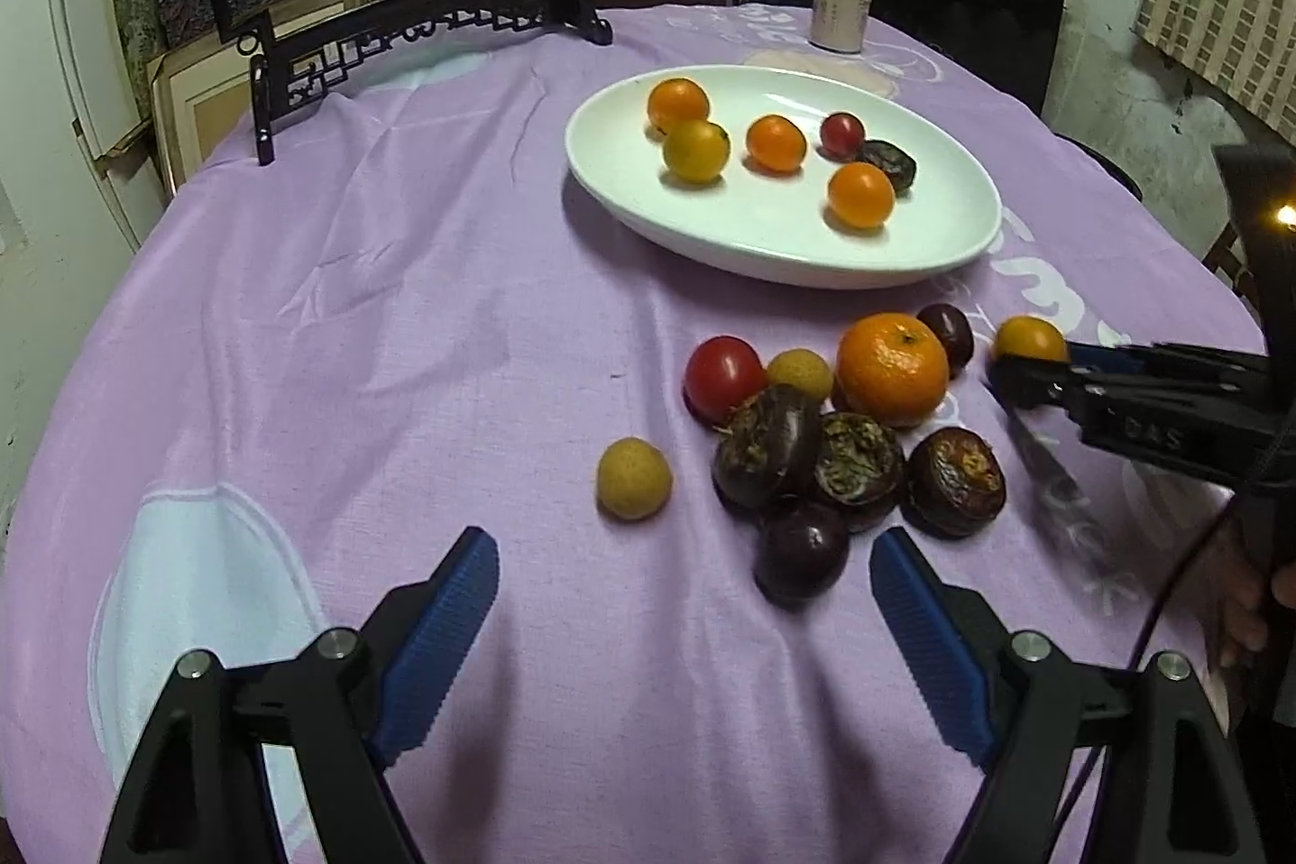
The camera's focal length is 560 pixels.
**Question:** If the lone yellow fruit located at (632,478) tows the big tangerine located at (891,368) behind it, which way is the pair heading in the image, left or right?
**Answer:** left

**Question:** If the robot finishes with the lone yellow fruit located at (632,478) and moves on to the big tangerine located at (891,368), is its sideways motion in the image to the left or right?
**Answer:** right

**Question:** If a vertical line swept across the image from right to left, which would it hit last: the smooth orange fruit located at (1028,339) or the small dark fruit located at (801,556)?
**Answer:** the small dark fruit

**Question:** If the arm swaps the places of the small dark fruit located at (801,556) and the smooth orange fruit located at (1028,339), which way does the smooth orange fruit located at (1028,339) travel in the image, left or right?
**Answer:** left

**Question:** When a scanner sweeps this picture from top to bottom, does it reach the small dark fruit located at (801,556) earlier than the smooth orange fruit located at (1028,339)?
**Answer:** no

